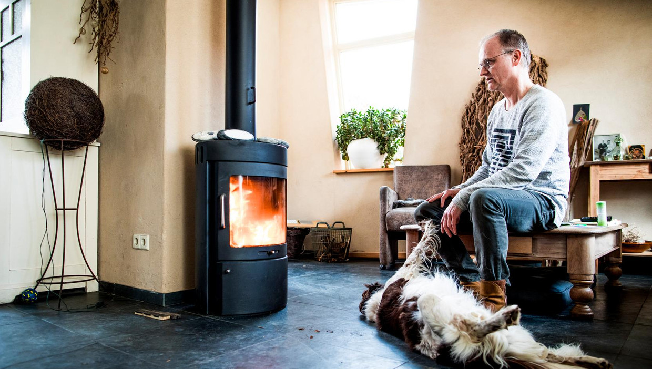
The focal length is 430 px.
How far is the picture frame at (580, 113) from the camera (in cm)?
372.5
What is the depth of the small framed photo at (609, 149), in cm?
356.8
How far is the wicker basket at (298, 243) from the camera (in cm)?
445.3
